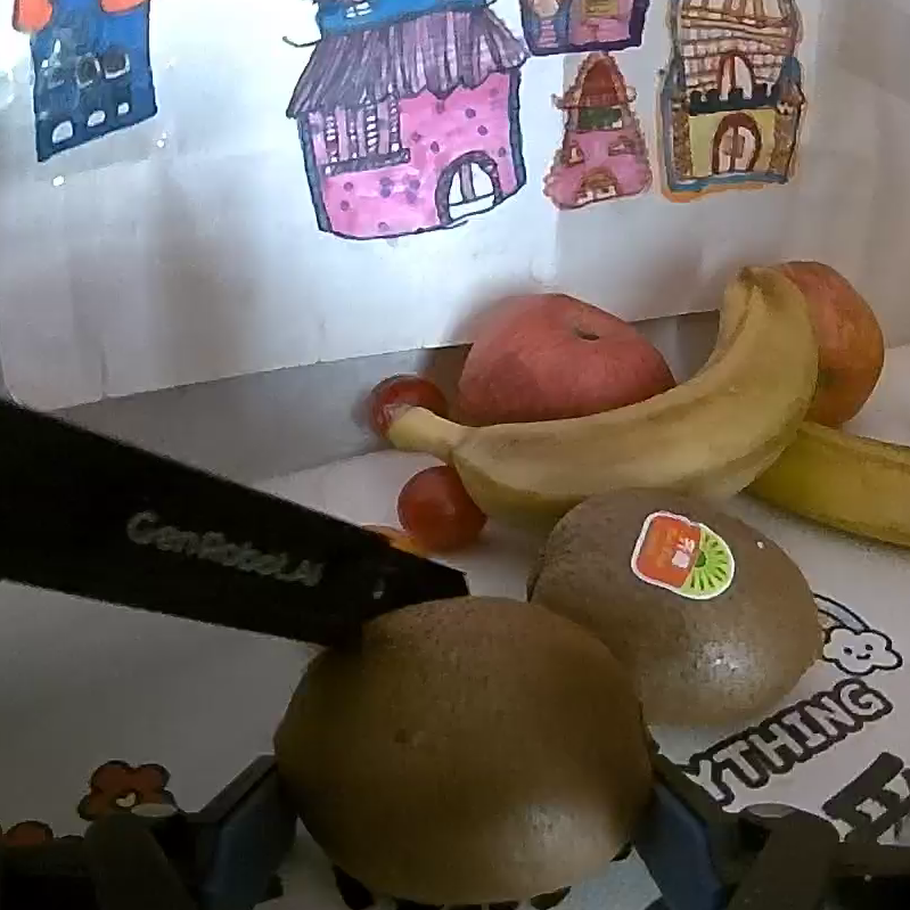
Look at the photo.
How much is the width of the kiwi near <462, 751> (mm)?
=> 54
how far away is the kiwi near <462, 751> from the camera in this shot
(in mm)
=> 116
